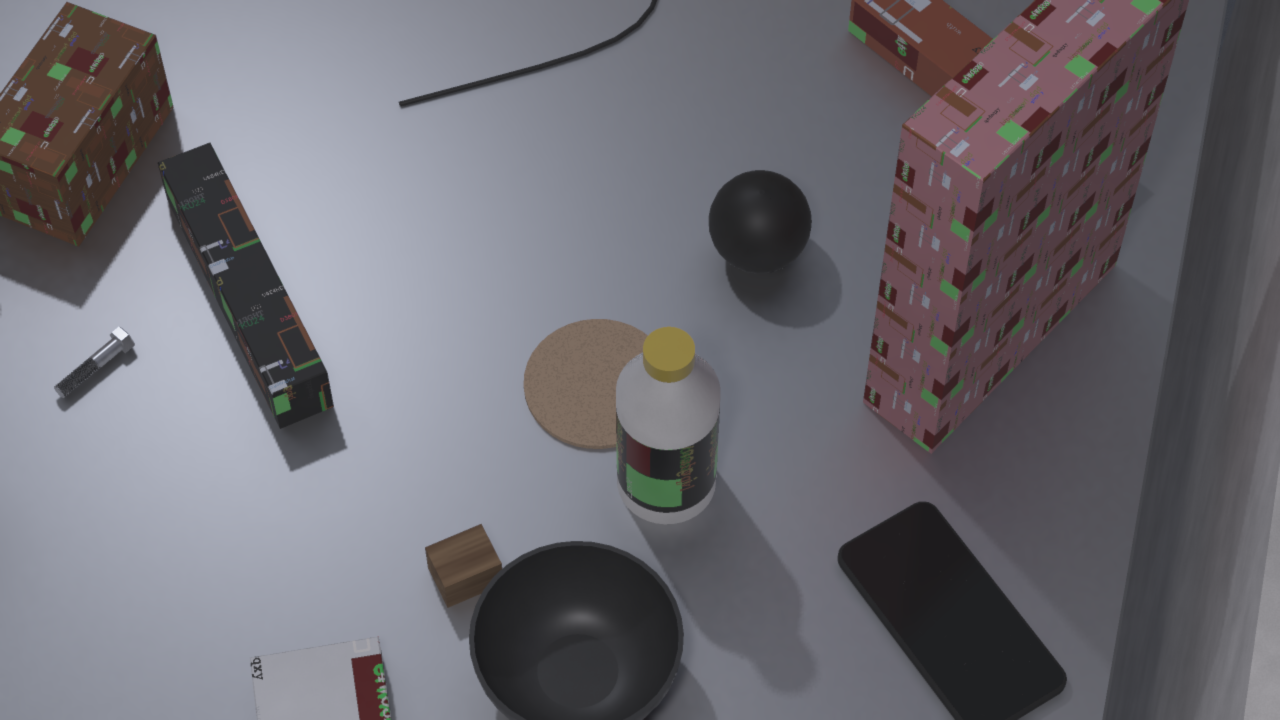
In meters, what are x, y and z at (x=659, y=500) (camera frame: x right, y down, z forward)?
(0.012, 0.085, 1.617)

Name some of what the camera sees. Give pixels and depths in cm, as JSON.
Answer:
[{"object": "block", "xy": [463, 564], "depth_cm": 159.7}, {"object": "phone", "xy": [951, 617], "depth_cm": 160.0}]

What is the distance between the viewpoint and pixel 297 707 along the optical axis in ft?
5.08

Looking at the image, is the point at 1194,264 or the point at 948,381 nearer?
the point at 948,381

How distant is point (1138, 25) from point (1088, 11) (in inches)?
1.12

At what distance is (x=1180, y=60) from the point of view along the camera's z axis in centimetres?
183.2

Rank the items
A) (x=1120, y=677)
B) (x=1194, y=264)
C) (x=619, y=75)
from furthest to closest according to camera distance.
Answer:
(x=1194, y=264) > (x=1120, y=677) > (x=619, y=75)

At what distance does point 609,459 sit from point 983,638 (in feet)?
0.85

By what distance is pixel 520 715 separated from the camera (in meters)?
1.55

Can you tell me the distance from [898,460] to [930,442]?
0.02m

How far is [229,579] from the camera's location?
162.2cm

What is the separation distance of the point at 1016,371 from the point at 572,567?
0.32m

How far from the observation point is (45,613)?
63.38 inches

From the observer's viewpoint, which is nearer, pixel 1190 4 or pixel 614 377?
pixel 614 377

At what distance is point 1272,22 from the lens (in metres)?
2.04

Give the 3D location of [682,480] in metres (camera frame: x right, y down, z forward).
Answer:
(0.025, 0.072, 1.597)

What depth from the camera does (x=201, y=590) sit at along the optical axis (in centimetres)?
161.8

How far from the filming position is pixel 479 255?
5.730ft
